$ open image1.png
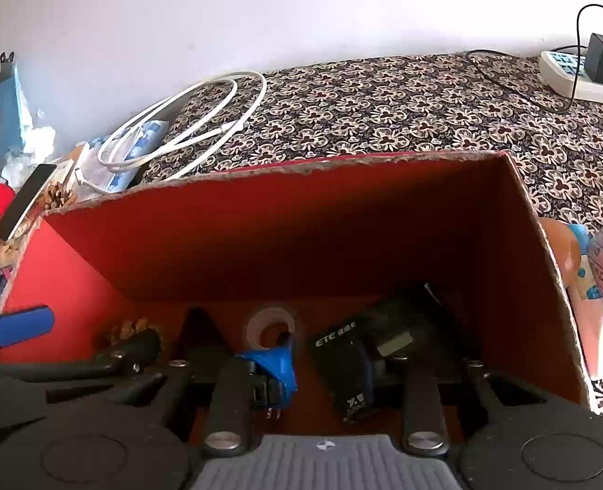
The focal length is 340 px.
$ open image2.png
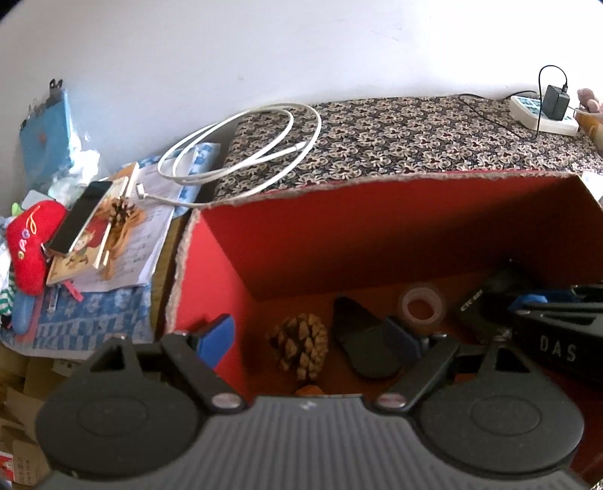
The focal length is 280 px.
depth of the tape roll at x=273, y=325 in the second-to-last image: 23.3 cm
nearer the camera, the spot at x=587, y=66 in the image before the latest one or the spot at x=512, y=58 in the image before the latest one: the spot at x=587, y=66 in the image before the latest one
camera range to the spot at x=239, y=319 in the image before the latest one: 24.8 cm
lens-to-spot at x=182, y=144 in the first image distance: 38.9 cm
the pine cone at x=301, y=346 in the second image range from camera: 18.2 cm
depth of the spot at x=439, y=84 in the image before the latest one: 39.1 cm
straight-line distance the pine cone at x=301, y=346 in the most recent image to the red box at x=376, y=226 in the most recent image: 9.5 cm
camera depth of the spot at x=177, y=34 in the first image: 46.7 cm
